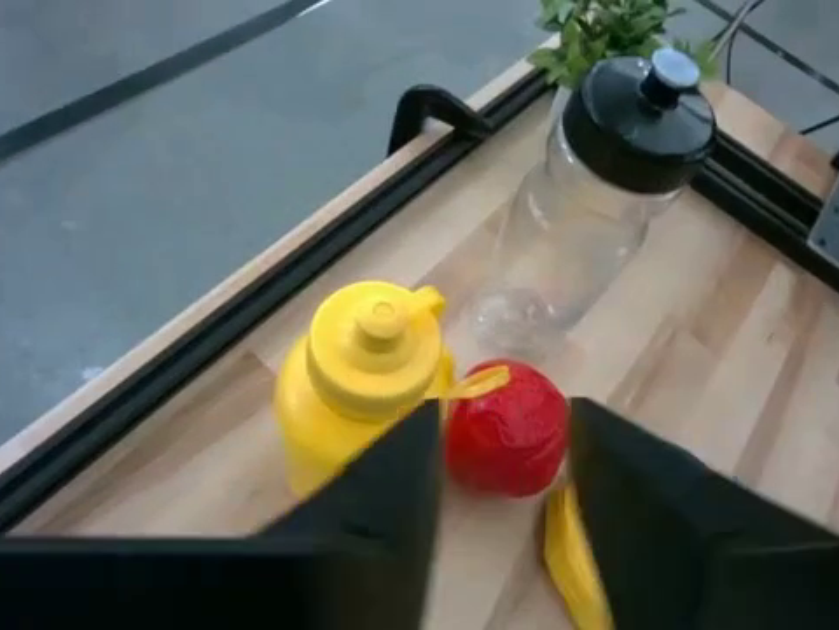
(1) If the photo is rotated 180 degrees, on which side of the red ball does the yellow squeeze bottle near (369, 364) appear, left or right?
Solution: right
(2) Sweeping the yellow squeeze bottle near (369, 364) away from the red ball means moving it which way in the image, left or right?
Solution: left
